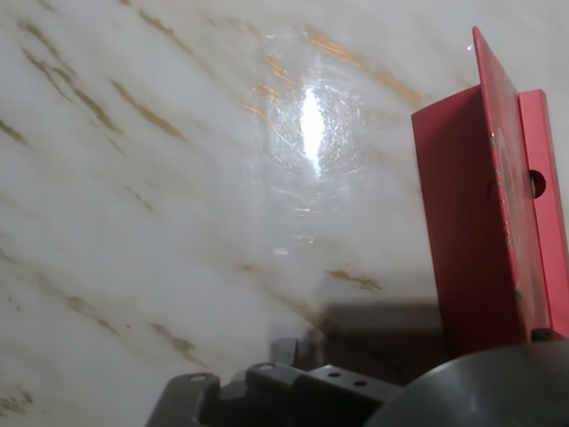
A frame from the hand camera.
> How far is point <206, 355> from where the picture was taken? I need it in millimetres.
I'd say 433 mm.
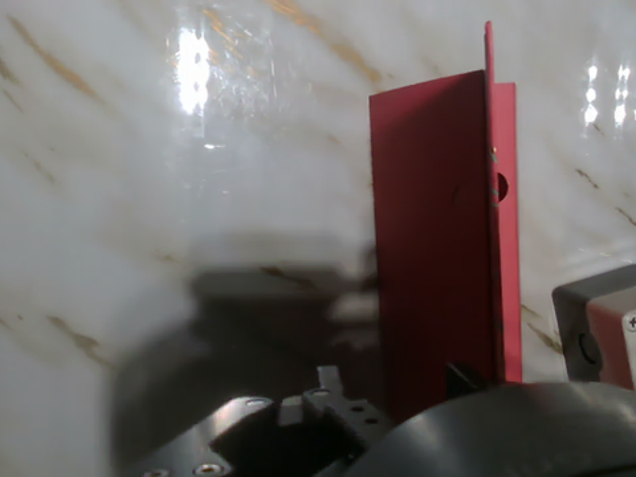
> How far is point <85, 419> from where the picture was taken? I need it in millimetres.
I'd say 410 mm.
